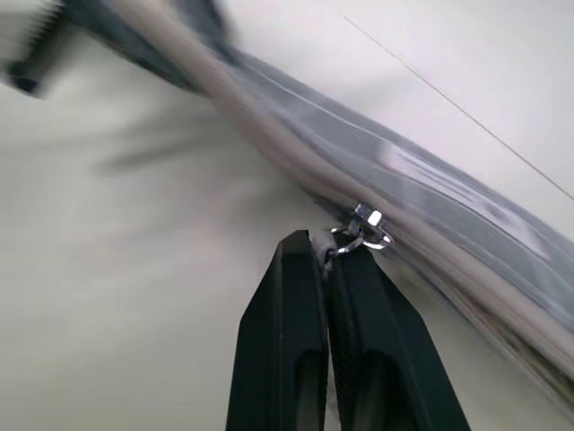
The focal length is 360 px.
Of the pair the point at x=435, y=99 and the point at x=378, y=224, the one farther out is the point at x=435, y=99.
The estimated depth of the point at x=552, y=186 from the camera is 22.6 cm.
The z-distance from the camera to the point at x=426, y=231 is 8.3 cm.
